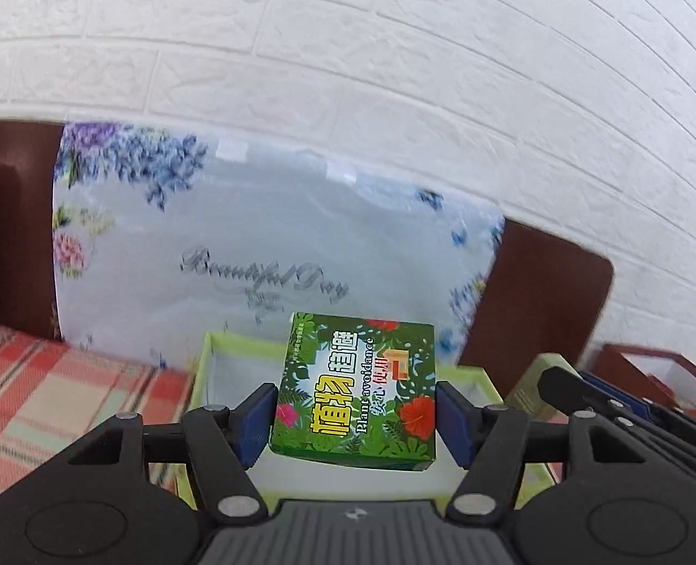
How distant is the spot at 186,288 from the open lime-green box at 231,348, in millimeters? 95
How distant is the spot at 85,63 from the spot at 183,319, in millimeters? 306
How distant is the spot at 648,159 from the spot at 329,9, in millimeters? 471
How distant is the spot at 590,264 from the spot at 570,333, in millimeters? 101
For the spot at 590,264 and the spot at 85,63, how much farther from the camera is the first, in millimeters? 148
